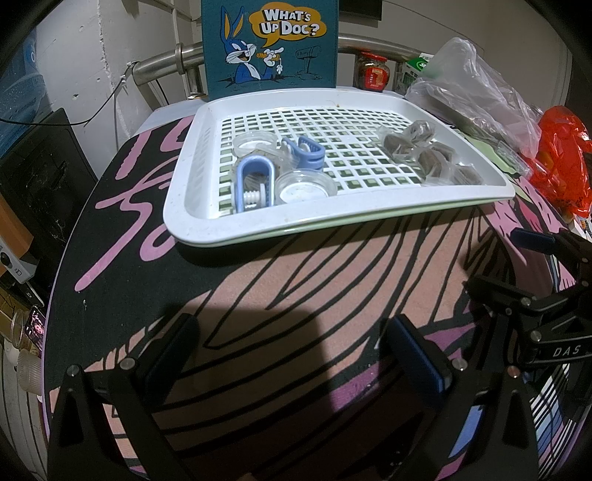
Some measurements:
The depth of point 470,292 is 12 centimeters.
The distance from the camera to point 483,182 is 16 centimeters.
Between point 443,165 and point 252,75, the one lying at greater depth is point 252,75.
